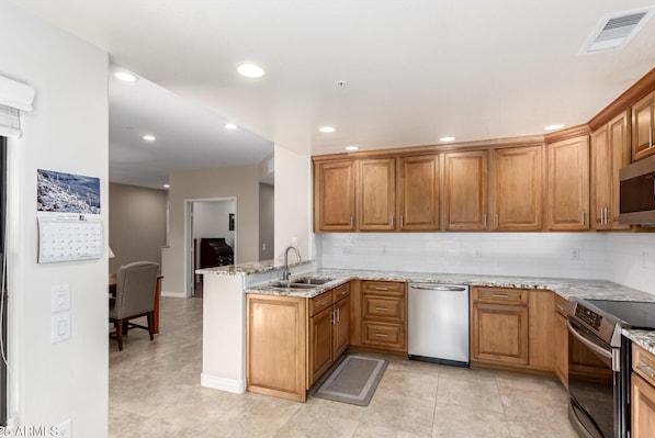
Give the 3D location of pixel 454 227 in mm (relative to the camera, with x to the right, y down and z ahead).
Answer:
(1406, 96, 3746)

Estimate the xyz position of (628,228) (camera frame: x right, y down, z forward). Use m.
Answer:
(2.15, 0.07, 2.41)

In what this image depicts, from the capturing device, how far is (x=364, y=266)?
14.5 ft

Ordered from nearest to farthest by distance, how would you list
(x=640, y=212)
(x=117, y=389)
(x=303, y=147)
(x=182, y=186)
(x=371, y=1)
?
(x=371, y=1)
(x=640, y=212)
(x=117, y=389)
(x=303, y=147)
(x=182, y=186)

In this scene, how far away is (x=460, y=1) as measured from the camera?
55.5 inches

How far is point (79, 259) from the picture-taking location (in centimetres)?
168

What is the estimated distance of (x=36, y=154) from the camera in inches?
60.3

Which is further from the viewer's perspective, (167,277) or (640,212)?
(167,277)

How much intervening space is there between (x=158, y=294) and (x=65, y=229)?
335 centimetres

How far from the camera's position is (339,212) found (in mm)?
4221

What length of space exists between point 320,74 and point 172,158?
14.4 feet

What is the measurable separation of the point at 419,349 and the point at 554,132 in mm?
2572

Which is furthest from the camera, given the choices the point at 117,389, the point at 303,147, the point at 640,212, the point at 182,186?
the point at 182,186

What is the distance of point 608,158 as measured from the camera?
271 cm

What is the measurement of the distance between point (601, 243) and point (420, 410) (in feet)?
8.39

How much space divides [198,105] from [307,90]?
143 cm

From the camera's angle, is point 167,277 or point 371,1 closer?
point 371,1

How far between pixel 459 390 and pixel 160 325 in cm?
420

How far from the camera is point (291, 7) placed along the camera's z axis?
1452 millimetres

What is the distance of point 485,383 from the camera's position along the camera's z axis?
312cm

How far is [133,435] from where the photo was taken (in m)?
2.38

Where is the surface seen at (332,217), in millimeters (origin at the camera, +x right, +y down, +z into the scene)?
(70, -15, 4249)
